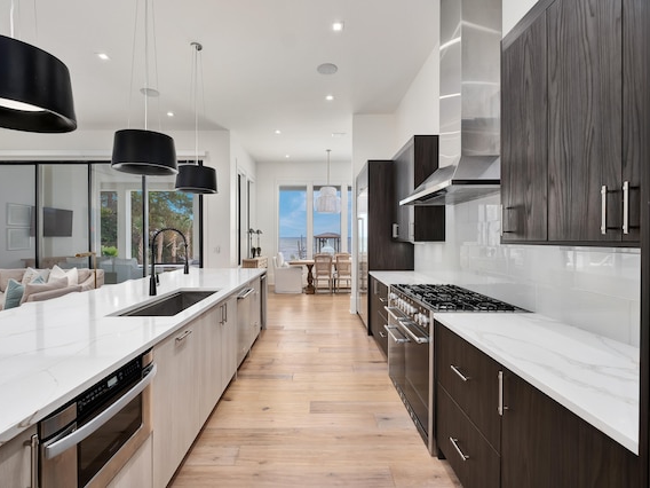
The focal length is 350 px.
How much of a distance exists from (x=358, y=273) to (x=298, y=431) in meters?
3.41

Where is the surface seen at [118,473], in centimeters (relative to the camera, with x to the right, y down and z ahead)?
(-73, 81, 120)

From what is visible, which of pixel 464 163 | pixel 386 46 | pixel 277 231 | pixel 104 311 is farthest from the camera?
pixel 277 231

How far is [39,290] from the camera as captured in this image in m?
3.66

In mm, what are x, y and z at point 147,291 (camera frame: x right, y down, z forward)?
(-1414, 377, 2695)

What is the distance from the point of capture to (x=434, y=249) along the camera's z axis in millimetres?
3761

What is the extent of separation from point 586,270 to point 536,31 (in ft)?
3.48

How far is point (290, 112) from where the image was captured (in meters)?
5.59

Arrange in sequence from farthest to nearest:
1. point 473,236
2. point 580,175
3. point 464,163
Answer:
point 473,236 → point 464,163 → point 580,175

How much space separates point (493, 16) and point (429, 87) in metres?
1.57

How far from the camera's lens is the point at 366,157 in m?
5.80

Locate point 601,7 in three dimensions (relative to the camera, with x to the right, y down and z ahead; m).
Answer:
(0.82, -0.71, 1.06)

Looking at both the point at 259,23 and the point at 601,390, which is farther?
the point at 259,23

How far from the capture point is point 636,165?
925mm

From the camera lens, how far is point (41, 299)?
3.25 m

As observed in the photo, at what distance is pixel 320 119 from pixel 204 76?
7.25ft

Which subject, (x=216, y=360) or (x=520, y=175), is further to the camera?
(x=216, y=360)

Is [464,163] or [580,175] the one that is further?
[464,163]

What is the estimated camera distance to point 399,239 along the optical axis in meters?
4.40

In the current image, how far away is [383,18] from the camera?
321cm

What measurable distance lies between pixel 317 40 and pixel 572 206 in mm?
3172

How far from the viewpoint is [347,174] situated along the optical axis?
30.2 feet

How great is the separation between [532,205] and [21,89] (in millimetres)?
1978
